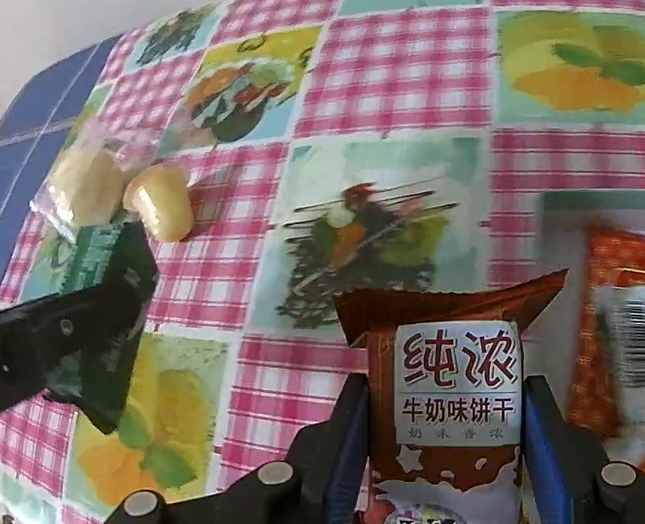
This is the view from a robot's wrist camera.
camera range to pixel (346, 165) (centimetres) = 27
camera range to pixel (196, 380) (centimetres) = 24
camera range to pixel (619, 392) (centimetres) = 13
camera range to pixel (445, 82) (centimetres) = 27
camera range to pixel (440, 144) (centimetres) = 25
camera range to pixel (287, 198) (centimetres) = 27
